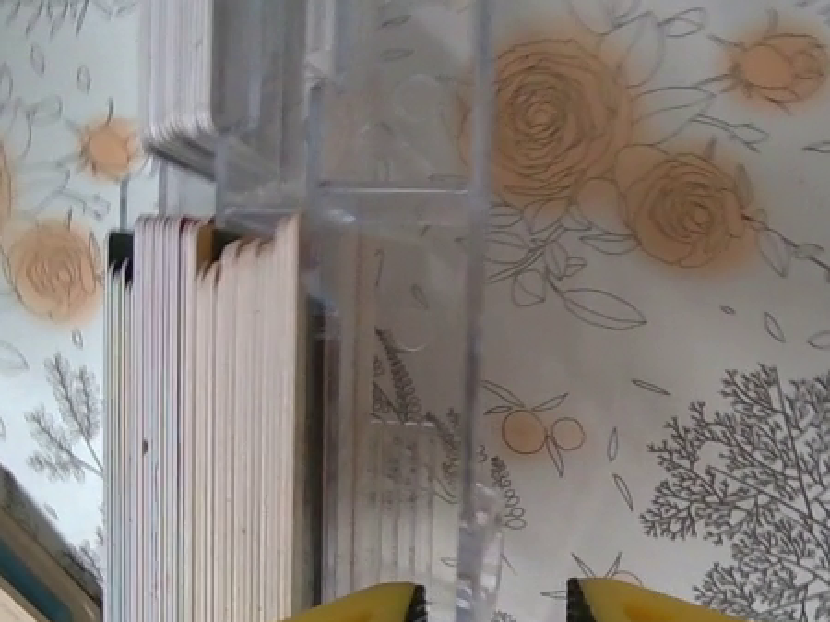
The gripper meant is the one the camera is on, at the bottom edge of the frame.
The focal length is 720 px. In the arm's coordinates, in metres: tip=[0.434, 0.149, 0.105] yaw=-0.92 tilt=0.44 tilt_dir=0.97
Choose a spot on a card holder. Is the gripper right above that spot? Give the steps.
Card holder: at (393, 47)
Going straight down, the gripper lands at: (544, 472)
Gap right in the picture ≈ -0.037 m
Gap up in the picture ≈ 0.108 m
Picture right, in the arm's axes = (cos(yaw), sin(yaw)) = (cos(-0.92), sin(-0.92)) = (0.606, -0.796)
Picture up, in the arm's axes = (-sin(yaw), cos(yaw)) = (0.796, 0.606)
Move = gap right × picture right + gap up × picture up = -0.037 × (0.606, -0.796) + 0.108 × (0.796, 0.606) = (0.064, 0.095) m
New position = tip + move = (0.434, 0.149) + (0.064, 0.095) = (0.498, 0.244) m
Distance to move = √(0.064² + 0.095²) = 0.115 m
Lined up (within 0.02 m)? 0.115 ≥ 0.02, so no
